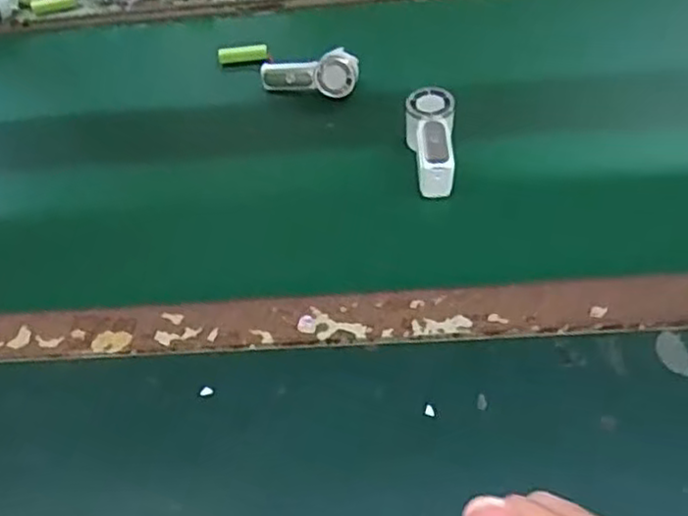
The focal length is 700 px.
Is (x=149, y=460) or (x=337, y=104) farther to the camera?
(x=337, y=104)

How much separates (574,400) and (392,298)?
14.1cm

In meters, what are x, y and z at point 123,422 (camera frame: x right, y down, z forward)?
(-0.149, 0.111, 0.468)

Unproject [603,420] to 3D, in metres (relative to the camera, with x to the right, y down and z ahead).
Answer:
(0.163, 0.102, 0.448)

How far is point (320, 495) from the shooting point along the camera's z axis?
0.43 metres

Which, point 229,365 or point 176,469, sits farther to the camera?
point 229,365

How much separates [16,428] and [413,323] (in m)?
0.28

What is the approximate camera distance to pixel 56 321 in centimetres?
52.2

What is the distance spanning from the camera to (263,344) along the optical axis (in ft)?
1.64

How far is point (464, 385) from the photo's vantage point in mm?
468

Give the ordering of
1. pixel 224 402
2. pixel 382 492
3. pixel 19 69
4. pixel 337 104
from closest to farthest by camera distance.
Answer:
pixel 382 492
pixel 224 402
pixel 337 104
pixel 19 69

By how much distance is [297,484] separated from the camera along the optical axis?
436 millimetres

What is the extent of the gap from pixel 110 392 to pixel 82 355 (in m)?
0.04

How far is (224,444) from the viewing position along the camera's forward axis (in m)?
0.45

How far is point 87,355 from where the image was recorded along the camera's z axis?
505mm

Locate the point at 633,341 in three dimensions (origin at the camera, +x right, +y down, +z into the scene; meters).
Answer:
(0.195, 0.057, 0.482)

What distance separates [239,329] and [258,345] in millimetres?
20

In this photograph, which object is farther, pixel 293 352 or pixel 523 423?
pixel 293 352

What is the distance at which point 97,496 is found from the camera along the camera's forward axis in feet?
1.44

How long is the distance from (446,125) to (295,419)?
0.27m

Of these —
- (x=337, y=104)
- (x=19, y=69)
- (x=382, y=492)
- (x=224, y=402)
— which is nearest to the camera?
(x=382, y=492)

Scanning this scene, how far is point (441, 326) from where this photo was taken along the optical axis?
0.49m

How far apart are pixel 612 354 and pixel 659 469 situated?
0.08 metres
